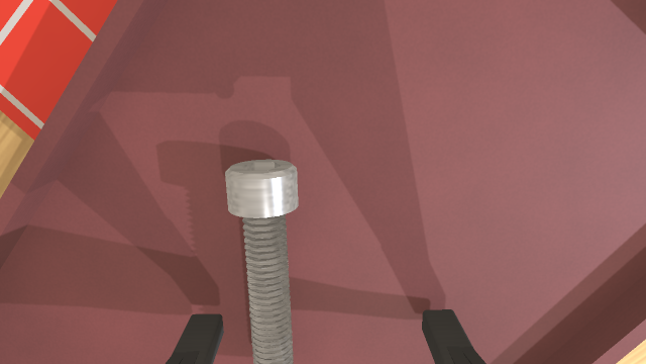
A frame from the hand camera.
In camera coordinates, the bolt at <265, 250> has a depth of 108 millimetres.
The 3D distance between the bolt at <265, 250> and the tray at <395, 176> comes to 41 millimetres.
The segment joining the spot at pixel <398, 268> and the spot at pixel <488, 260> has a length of 26 millimetres.
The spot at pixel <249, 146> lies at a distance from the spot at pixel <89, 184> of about 50 millimetres.
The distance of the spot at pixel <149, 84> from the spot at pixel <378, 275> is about 85 millimetres.
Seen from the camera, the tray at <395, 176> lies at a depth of 115 millimetres.
